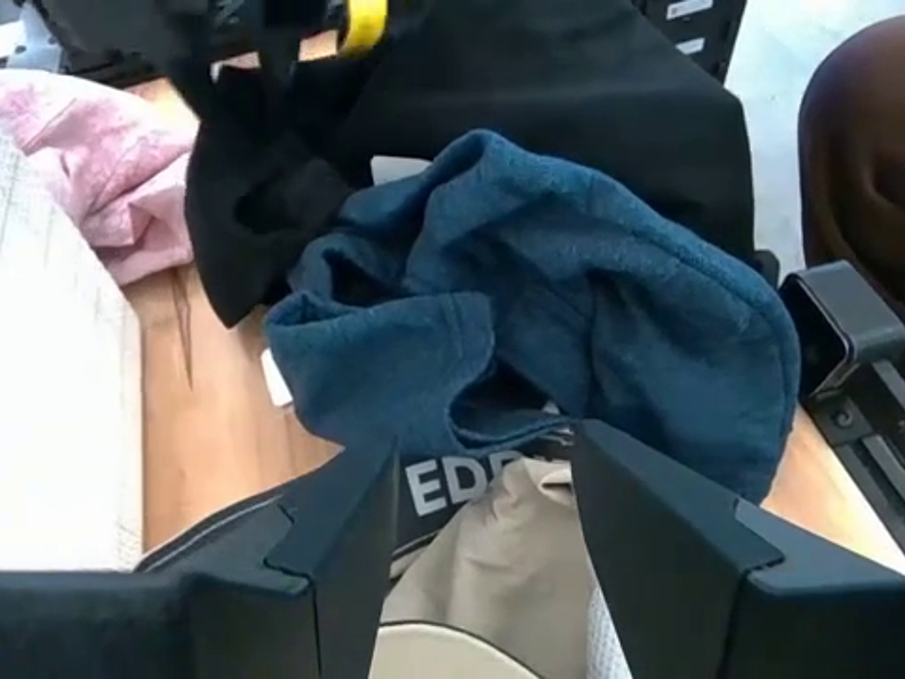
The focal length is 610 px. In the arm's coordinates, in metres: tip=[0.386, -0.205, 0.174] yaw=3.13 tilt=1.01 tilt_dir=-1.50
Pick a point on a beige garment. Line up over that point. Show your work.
Beige garment: pixel (489, 564)
Where the gripper would land: (515, 617)
Error right in the image ≈ -0.008 m
Error up in the image ≈ 0.017 m
Image right, in the arm's axes = (cos(yaw), sin(yaw)) = (cos(3.13), sin(3.13)) = (-1.000, 0.012)
Image up, in the arm's axes = (-sin(yaw), cos(yaw)) = (-0.012, -1.000)
Move = error right × image right + error up × image up = -0.008 × (-1.000, 0.012) + 0.017 × (-0.012, -1.000) = (0.008, -0.017) m
Goal = tip + move = (0.386, -0.205) + (0.008, -0.017) = (0.394, -0.222) m
Distance to move = √(0.008² + (-0.017)²) = 0.019 m
Lined up to begin with (within 0.02 m)? 0.019 < 0.02, so yes
